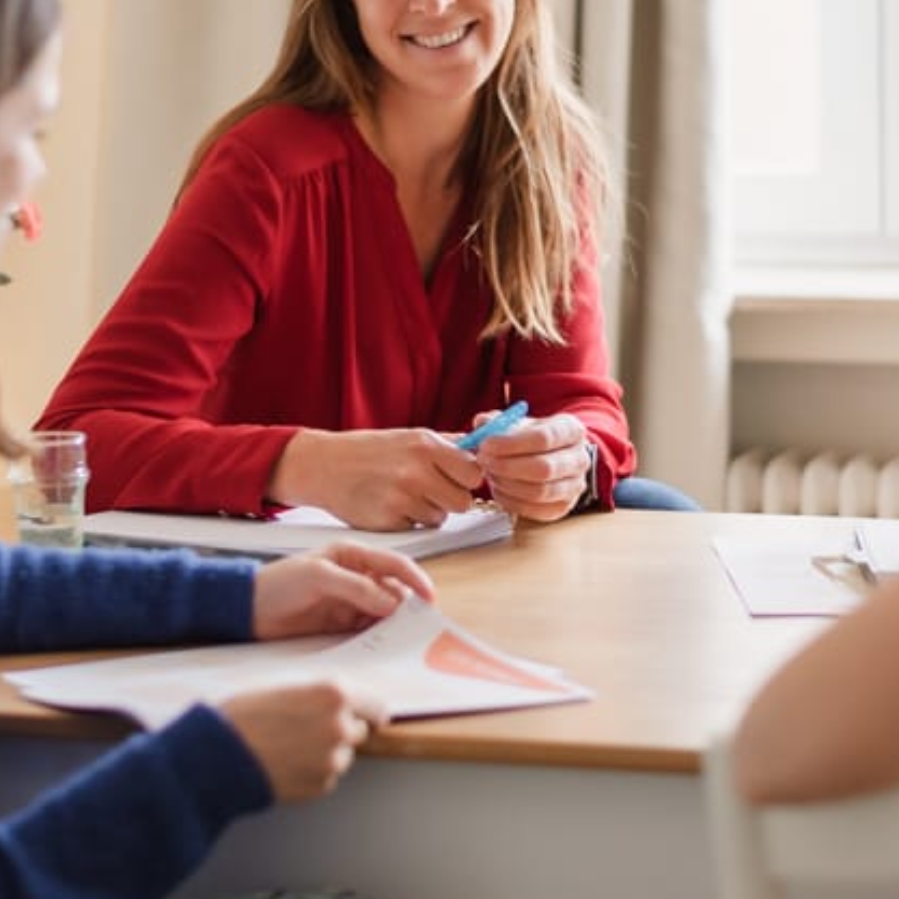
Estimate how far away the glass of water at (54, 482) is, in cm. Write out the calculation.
Opposite edges: (49, 430), (49, 547)
Actual size ≈ 8.7 cm
Size in the image = 547 - 430 = 117 px
Focal length ≈ 2320 px
Depth = focal length · actual size / size in the image = 2320 · 8.7 / 117 = 172.5 cm
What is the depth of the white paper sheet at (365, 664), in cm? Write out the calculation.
Opposite edges: (32, 701), (533, 660)
Actual size ≈ 31.5 cm
Size in the image = √((533 - 32)² + (701 - 660)²) = 503 px
Depth = focal length · actual size / size in the image = 2320 · 31.5 / 503 = 145.3 cm
